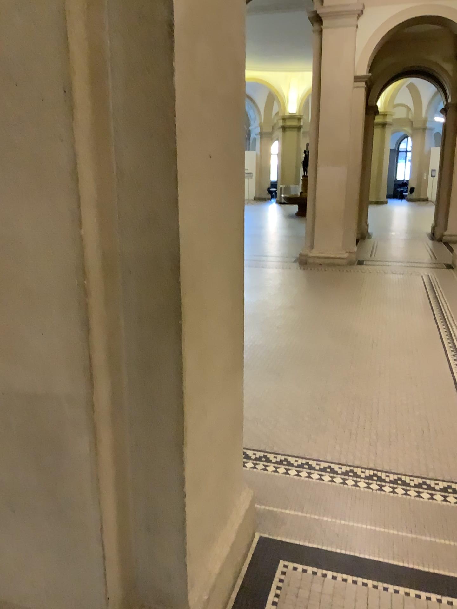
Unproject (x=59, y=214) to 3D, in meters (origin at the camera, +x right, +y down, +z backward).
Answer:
(-0.41, -0.20, -1.23)

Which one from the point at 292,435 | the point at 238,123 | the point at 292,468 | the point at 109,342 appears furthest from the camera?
the point at 292,435

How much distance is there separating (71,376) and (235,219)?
837 millimetres

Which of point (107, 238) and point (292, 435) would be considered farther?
point (292, 435)

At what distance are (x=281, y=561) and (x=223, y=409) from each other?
0.76 metres

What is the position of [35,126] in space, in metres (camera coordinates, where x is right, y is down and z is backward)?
(-0.45, -0.40, -1.19)

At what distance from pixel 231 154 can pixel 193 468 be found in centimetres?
105

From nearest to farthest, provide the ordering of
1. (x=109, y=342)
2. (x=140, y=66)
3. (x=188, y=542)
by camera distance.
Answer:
(x=140, y=66) < (x=109, y=342) < (x=188, y=542)

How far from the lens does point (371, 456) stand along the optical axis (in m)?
2.92

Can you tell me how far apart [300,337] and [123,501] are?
3564 millimetres

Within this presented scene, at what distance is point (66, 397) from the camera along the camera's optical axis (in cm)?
135

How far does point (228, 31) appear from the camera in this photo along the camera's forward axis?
1.64 meters

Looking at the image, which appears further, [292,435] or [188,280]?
[292,435]

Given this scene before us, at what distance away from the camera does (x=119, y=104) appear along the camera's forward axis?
131cm

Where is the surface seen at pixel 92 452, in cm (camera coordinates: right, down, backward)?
(-37, 42, -138)

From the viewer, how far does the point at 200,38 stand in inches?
55.9

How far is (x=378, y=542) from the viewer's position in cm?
224

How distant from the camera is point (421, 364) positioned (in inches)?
169

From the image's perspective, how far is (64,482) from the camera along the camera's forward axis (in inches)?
56.1

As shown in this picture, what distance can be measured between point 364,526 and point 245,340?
260 cm

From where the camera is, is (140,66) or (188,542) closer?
(140,66)

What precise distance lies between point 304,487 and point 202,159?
6.08ft

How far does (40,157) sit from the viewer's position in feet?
3.94
